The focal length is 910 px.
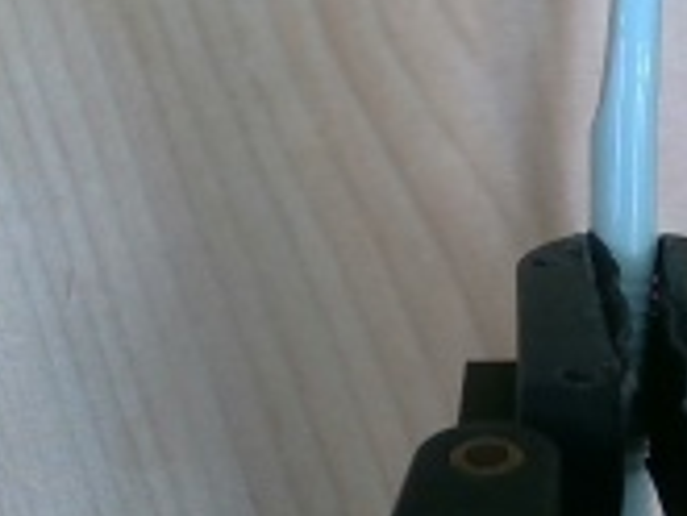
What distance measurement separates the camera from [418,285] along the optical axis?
144mm

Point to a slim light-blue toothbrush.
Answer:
[630,81]

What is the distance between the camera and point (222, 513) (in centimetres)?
14.9

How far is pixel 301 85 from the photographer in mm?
148

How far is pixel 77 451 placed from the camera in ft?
0.503

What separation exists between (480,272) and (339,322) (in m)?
0.024

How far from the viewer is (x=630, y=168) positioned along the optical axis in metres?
0.104

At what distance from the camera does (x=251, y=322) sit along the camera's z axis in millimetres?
149

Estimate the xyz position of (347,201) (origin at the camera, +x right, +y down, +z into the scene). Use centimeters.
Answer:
(0.1, -0.9, 14.6)

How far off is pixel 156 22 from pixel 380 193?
0.044 meters

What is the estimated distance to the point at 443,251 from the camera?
0.143 meters

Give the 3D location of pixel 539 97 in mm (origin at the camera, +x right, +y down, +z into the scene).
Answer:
(31, -25, 141)

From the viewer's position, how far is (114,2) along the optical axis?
0.503 ft

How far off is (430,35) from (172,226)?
0.050 m

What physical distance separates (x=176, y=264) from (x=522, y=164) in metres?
0.056
